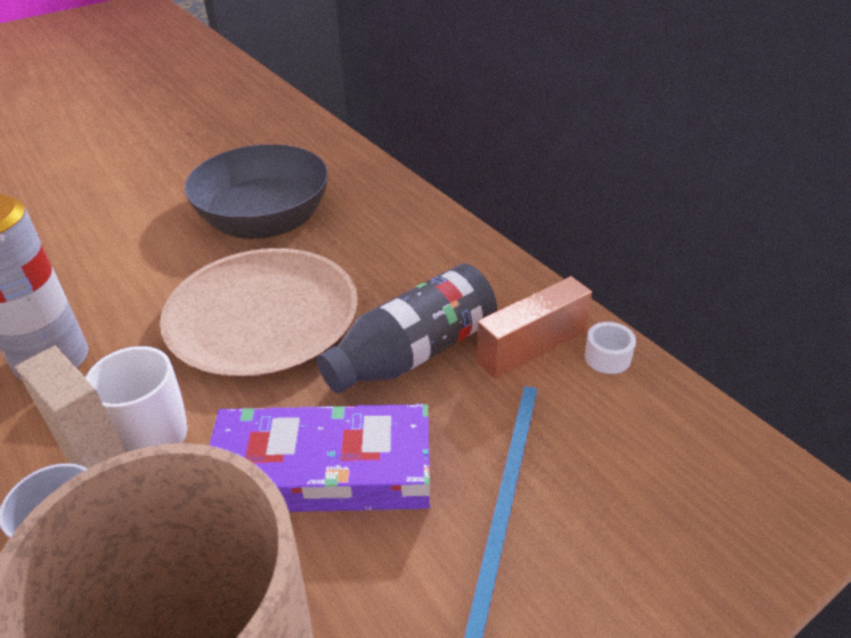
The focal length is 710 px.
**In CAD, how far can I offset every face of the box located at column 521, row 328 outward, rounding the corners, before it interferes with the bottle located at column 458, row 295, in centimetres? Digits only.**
1.3

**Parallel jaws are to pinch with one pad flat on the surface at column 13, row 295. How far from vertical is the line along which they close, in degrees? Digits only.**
90

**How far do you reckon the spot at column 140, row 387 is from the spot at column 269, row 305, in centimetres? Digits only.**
13.1

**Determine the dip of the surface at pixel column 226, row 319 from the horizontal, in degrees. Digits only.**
0

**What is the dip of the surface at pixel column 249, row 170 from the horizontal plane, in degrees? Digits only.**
60

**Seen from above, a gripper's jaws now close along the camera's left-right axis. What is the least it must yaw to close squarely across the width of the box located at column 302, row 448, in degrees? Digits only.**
90

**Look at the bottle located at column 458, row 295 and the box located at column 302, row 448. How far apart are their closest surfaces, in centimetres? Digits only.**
1.8

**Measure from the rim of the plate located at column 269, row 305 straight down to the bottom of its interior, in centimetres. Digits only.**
1.1

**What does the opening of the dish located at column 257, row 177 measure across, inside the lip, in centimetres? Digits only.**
13.1

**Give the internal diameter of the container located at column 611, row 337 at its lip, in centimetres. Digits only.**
2.7

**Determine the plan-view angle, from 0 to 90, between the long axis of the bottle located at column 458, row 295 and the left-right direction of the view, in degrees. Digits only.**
39

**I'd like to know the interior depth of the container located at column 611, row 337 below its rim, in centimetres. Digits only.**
1.5

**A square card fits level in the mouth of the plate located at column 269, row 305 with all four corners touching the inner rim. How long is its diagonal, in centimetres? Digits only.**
14.4

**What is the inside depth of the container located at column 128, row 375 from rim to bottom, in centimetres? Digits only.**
5.6

